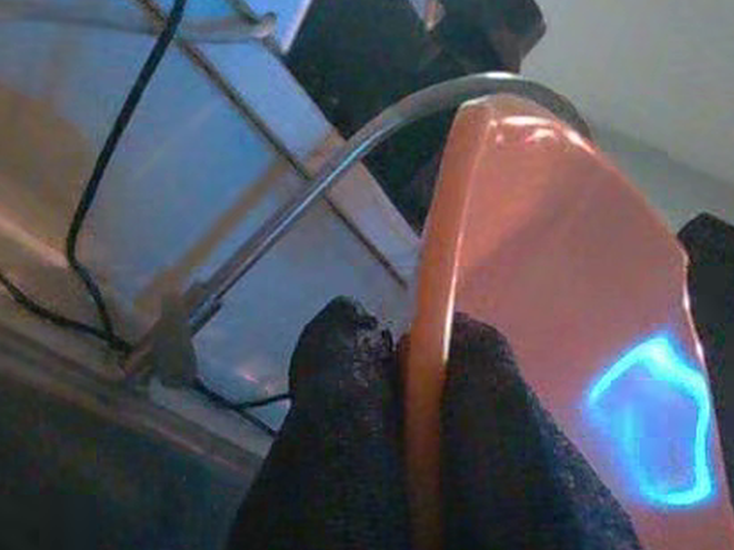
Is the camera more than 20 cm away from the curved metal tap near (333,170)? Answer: Yes
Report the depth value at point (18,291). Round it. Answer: Somewhere near 45 cm.
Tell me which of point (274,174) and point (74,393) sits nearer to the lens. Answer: Closer: point (74,393)
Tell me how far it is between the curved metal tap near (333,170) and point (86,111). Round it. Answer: Close to 16 cm.
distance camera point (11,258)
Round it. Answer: I'd estimate 45 cm.
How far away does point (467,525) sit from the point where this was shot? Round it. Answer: About 6 cm from the camera.
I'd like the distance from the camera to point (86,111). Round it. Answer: Depth: 45 cm.
